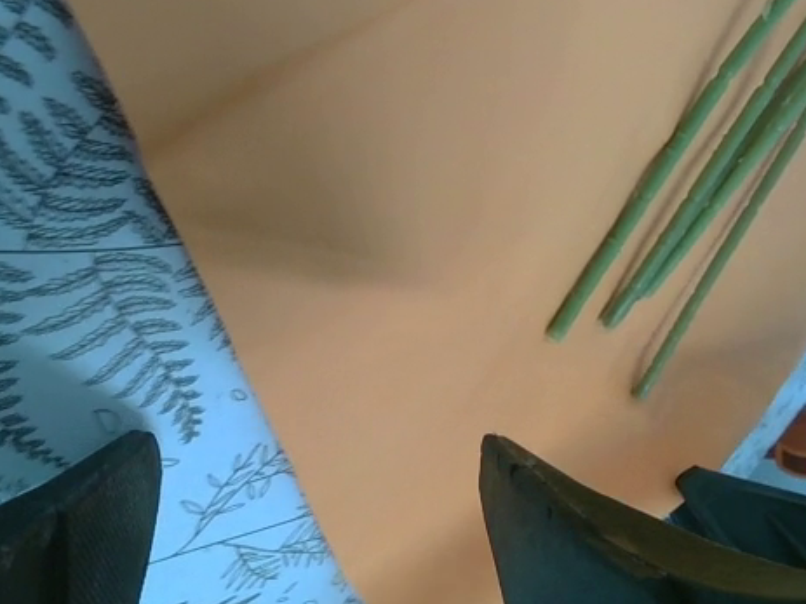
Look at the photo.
Operator: fingertips to the paper located at [396, 131], forward component along the tool axis only? A rough figure will do.
Robot: About 5 centimeters
Operator: fingertips to the green stem located at [639, 195], forward component along the tool axis only? A rough figure will do.
Robot: About 10 centimeters
Operator: Horizontal alignment with the green stem located at [639, 195] requires moving which way, left or right?
Robot: Right
